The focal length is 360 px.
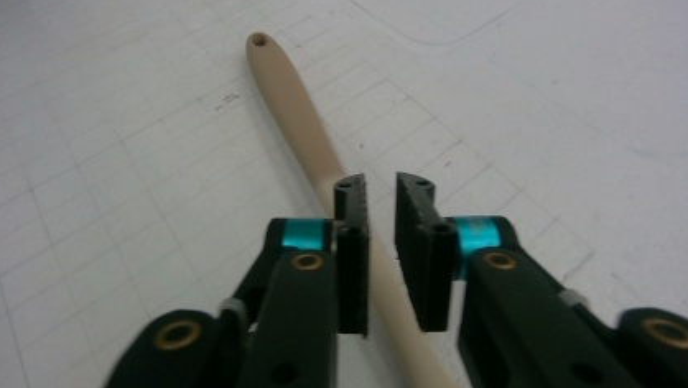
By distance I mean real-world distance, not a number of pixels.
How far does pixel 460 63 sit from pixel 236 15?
0.155 meters

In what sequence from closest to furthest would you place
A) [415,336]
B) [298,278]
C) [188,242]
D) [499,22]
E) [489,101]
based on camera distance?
[298,278]
[415,336]
[188,242]
[489,101]
[499,22]

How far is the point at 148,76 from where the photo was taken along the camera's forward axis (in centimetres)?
22.0

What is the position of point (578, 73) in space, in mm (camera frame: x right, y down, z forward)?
(137, -71, 208)

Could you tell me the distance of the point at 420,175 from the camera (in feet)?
0.583

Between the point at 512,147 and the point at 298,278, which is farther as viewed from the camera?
the point at 512,147

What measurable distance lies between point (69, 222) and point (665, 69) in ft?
1.093

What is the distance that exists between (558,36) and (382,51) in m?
0.112

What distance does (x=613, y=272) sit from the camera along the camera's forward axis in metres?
0.151

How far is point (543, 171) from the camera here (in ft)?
0.577

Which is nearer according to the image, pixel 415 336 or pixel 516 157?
pixel 415 336

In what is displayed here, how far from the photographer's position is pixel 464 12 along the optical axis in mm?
239

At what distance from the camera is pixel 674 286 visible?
147 millimetres

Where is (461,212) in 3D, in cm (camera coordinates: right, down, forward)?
(5.5, 0.9, 16.7)

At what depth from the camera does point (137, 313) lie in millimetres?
151

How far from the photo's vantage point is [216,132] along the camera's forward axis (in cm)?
19.6

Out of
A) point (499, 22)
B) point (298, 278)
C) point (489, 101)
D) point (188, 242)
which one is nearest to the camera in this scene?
point (298, 278)

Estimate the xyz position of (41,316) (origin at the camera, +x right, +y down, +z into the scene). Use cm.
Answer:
(-12.9, 5.2, 15.2)

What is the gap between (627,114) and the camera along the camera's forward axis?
0.191 metres

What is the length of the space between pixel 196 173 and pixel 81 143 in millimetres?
73

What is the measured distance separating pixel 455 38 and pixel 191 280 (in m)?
0.206

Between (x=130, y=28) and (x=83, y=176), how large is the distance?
0.398 ft

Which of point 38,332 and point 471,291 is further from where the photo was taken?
point 38,332
